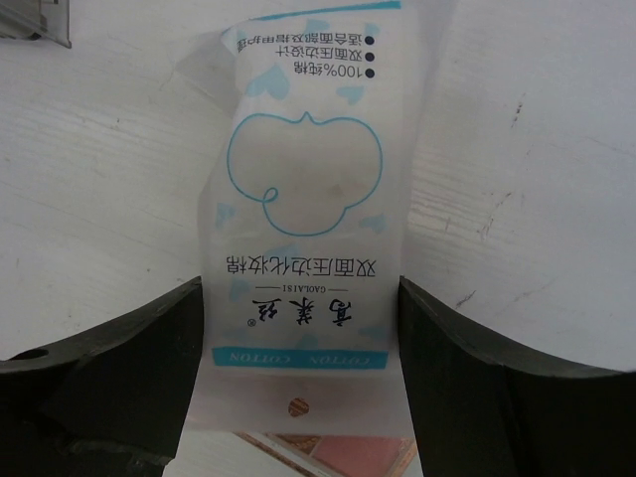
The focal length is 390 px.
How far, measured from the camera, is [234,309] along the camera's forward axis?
0.131m

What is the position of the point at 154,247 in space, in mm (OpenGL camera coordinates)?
(-74, -2, -175)

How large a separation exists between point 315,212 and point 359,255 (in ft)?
0.065

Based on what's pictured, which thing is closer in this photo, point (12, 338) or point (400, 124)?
point (400, 124)

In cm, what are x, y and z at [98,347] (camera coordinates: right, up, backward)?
(-4.6, -2.2, -8.1)

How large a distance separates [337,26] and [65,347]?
0.115 meters

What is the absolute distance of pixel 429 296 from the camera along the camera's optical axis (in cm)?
12.3

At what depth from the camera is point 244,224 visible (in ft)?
0.408

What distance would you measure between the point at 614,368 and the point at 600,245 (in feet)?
0.170

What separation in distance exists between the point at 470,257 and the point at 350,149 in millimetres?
76

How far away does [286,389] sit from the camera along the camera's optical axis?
170mm

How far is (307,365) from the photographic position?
137 mm

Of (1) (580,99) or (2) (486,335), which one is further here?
(1) (580,99)

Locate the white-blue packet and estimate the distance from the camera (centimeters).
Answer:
[304,179], 12.1 centimeters

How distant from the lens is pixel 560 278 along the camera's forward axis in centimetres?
15.9

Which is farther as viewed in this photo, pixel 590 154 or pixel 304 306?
pixel 590 154

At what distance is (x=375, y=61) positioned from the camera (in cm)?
11.9

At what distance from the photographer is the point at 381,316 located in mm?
129
